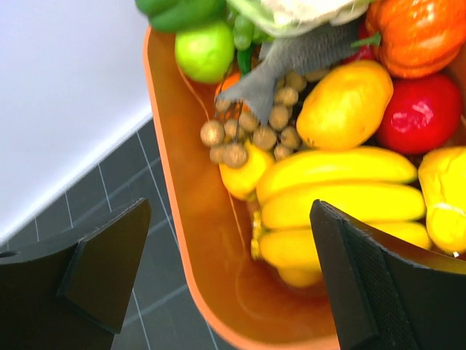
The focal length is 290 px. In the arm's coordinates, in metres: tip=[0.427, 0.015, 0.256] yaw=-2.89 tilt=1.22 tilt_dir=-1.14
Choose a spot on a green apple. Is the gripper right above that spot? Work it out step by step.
Green apple: at (204, 49)
Spot straight below the gripper: (291, 231)
Gap right in the picture ≈ -0.074 m
Gap up in the picture ≈ 0.195 m
Picture right, in the arm's axes = (cos(yaw), sin(yaw)) = (cos(-2.89), sin(-2.89)) = (-0.969, -0.249)
Picture up, in the arm's axes = (-sin(yaw), cos(yaw)) = (0.249, -0.969)
Move = gap right * picture right + gap up * picture up = -0.074 * (-0.969, -0.249) + 0.195 * (0.249, -0.969) = (0.120, -0.171) m
New position = tip + move = (0.427, 0.015) + (0.120, -0.171) = (0.547, -0.156) m
Distance to move = sqrt(0.120^2 + (-0.171)^2) = 0.209 m
Lined up (within 0.02 m)? 0.209 >= 0.02, so no
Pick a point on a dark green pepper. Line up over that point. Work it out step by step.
Dark green pepper: at (169, 16)
Spot straight below the gripper: (291, 231)
Gap right in the picture ≈ -0.089 m
Gap up in the picture ≈ 0.206 m
Picture right, in the arm's axes = (cos(yaw), sin(yaw)) = (cos(-2.89), sin(-2.89)) = (-0.969, -0.249)
Picture up, in the arm's axes = (-sin(yaw), cos(yaw)) = (0.249, -0.969)
Move = gap right * picture right + gap up * picture up = -0.089 * (-0.969, -0.249) + 0.206 * (0.249, -0.969) = (0.138, -0.177) m
New position = tip + move = (0.427, 0.015) + (0.138, -0.177) = (0.565, -0.162) m
Distance to move = sqrt(0.138^2 + (-0.177)^2) = 0.224 m
Lined up before moving (within 0.02 m)? 0.224 >= 0.02, so no
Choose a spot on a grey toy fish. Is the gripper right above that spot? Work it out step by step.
Grey toy fish: at (317, 49)
Spot straight below the gripper: (291, 231)
Gap right in the picture ≈ 0.041 m
Gap up in the picture ≈ 0.155 m
Picture right, in the arm's axes = (cos(yaw), sin(yaw)) = (cos(-2.89), sin(-2.89)) = (-0.969, -0.249)
Picture up, in the arm's axes = (-sin(yaw), cos(yaw)) = (0.249, -0.969)
Move = gap right * picture right + gap up * picture up = 0.041 * (-0.969, -0.249) + 0.155 * (0.249, -0.969) = (-0.001, -0.160) m
New position = tip + move = (0.427, 0.015) + (-0.001, -0.160) = (0.426, -0.145) m
Distance to move = sqrt((-0.001)^2 + (-0.160)^2) = 0.160 m
Lined up (within 0.02 m)? 0.160 >= 0.02, so no
